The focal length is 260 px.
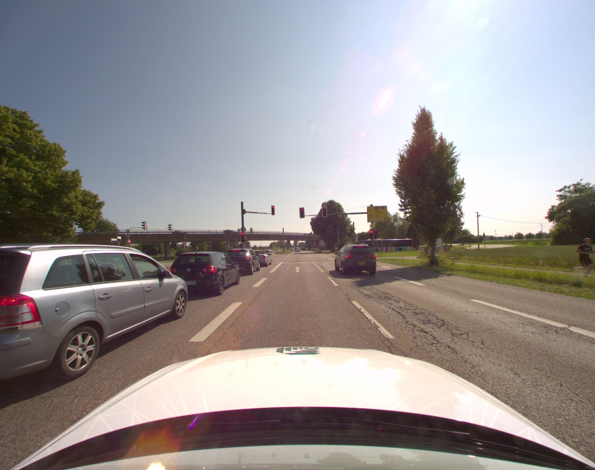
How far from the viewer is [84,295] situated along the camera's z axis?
3.25 m

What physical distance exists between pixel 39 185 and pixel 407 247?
190 ft

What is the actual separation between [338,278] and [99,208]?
85.9 ft

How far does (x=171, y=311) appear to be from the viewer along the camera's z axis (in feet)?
18.2

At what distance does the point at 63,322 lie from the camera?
2.93 metres

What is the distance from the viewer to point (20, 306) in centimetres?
264

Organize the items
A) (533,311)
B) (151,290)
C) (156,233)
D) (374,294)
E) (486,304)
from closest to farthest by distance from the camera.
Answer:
(151,290), (533,311), (486,304), (374,294), (156,233)

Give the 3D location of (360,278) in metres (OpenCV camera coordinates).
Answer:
(3.03, 2.08, 12.50)

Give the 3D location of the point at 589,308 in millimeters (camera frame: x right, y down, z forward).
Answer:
(6834, 1694, 6186)

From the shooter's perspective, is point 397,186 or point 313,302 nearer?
point 313,302

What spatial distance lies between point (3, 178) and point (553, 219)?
2865 inches

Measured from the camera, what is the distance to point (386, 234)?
69.7 meters

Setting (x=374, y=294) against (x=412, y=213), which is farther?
(x=412, y=213)

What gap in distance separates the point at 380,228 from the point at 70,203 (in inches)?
2420

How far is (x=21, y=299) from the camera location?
2.67 m

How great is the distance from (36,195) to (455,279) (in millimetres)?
28962

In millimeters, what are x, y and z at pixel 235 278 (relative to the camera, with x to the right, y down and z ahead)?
(-2519, 1736, 10612)

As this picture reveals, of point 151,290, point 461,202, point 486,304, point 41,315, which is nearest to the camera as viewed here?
point 41,315

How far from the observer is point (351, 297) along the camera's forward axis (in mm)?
7869

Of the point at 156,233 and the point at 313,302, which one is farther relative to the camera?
the point at 156,233

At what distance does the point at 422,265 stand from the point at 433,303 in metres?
14.6

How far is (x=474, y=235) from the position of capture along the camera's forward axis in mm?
37130

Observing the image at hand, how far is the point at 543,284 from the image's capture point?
32.9 feet
